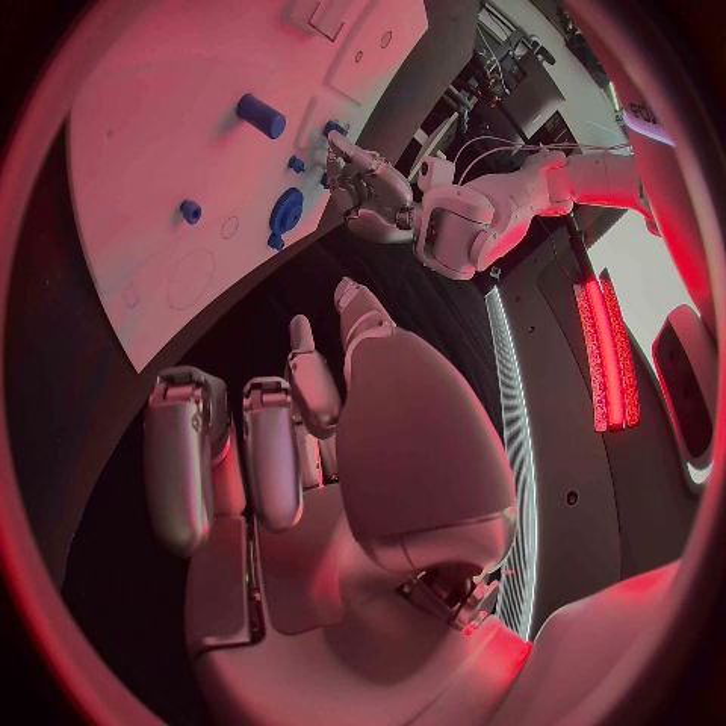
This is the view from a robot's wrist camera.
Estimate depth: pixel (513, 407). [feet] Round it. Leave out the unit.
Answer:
4
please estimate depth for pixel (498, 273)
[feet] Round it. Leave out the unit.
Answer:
8
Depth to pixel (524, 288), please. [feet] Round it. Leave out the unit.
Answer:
6
